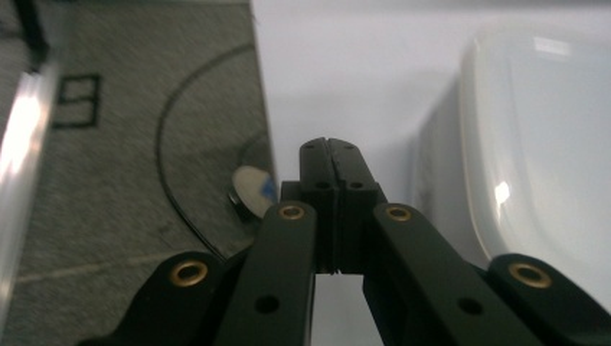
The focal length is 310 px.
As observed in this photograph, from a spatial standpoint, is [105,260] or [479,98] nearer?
[479,98]

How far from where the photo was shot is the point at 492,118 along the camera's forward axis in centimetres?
18.2

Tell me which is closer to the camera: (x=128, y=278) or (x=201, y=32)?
(x=128, y=278)

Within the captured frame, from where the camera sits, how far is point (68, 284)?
0.681m

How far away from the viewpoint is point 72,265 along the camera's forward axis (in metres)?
0.698

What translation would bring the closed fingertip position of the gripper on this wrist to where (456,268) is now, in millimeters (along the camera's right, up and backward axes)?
(19, -16, 52)

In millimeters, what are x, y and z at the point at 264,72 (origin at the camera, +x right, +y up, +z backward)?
(-24, 59, -184)

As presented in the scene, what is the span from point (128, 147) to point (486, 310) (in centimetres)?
93.8

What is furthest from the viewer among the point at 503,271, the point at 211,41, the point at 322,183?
the point at 211,41

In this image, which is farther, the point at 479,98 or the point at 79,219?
the point at 79,219

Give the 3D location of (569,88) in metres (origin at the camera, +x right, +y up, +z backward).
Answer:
(0.174, 0.056, -0.204)

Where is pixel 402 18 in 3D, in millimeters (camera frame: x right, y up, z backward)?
(68, 109, -218)

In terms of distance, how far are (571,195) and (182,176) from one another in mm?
803

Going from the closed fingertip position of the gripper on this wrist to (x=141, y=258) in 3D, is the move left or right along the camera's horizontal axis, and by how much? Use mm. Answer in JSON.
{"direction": "left", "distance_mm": 391}

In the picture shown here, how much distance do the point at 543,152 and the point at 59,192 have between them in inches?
37.20

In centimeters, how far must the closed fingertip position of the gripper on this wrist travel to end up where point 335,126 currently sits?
6.4

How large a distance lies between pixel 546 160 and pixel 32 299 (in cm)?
90.7

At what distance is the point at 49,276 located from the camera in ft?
2.240

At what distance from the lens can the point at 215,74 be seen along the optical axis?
97.2 centimetres

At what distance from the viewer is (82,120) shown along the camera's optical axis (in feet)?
2.791

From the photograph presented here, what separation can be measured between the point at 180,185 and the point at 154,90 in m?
0.323

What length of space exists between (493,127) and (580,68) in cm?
10.0

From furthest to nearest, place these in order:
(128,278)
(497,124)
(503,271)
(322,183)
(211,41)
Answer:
(211,41) > (128,278) > (497,124) > (322,183) > (503,271)

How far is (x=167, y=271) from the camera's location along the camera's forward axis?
0.202 ft

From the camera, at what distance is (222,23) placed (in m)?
1.072

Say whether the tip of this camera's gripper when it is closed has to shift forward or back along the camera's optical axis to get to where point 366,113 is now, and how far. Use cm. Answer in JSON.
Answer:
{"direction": "forward", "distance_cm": 6.4}

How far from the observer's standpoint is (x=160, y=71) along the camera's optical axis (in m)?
0.953
